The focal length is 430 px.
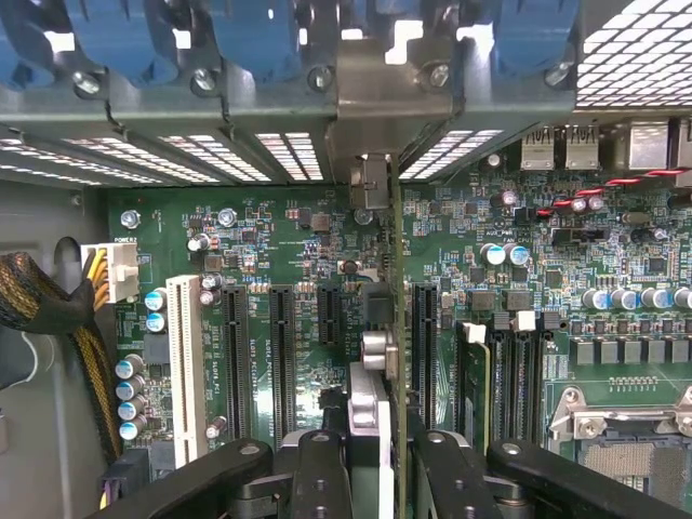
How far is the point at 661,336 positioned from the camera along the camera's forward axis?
7.42 inches

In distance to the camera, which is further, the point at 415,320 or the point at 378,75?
the point at 415,320

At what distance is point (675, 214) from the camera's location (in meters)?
0.185

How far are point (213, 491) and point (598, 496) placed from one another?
0.075m

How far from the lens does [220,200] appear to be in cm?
18.3

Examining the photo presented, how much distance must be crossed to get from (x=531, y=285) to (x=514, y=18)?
0.145 metres

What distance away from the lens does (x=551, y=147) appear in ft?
0.547

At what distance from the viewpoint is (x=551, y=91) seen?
0.074 meters

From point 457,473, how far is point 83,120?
9.8cm

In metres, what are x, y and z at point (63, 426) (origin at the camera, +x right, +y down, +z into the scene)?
(-0.109, 0.063, 0.163)

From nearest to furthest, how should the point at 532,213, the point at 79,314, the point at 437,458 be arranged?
the point at 437,458
the point at 79,314
the point at 532,213

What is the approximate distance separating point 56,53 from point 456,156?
0.309ft

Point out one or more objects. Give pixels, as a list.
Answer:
- gpu (394, 357)

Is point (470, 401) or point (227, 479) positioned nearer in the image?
point (227, 479)

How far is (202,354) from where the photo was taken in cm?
18.5

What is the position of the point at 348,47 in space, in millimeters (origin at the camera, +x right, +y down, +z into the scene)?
(1, -37, 72)

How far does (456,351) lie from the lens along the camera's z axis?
0.619 feet

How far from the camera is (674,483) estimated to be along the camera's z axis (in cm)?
19.2
